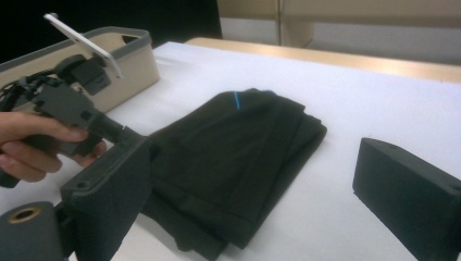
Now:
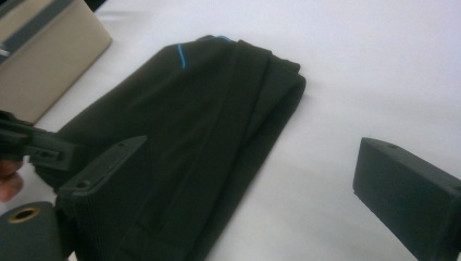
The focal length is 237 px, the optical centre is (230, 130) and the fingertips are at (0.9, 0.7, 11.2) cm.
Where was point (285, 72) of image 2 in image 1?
[314, 121]
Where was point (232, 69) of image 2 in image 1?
[277, 113]
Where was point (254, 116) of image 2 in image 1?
[292, 146]
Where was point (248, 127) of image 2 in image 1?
[287, 152]
